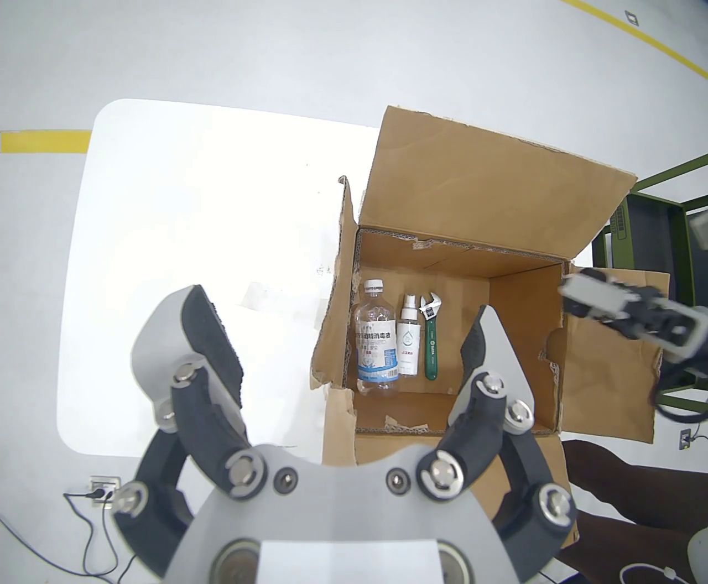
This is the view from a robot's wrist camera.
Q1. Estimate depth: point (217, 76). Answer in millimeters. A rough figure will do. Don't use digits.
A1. one thousand fifty-nine millimetres

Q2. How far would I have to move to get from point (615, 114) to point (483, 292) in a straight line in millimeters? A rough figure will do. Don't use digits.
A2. two thousand eighteen millimetres

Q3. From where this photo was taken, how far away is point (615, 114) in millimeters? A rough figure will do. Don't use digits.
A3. one thousand four hundred forty-one millimetres

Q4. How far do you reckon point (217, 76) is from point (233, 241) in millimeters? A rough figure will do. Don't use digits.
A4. one thousand ninety-eight millimetres

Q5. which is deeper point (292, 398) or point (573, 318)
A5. point (292, 398)

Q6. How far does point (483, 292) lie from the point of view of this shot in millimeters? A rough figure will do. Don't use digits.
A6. four hundred ninety-eight millimetres

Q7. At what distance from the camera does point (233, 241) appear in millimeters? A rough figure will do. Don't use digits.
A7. four hundred thirty-nine millimetres

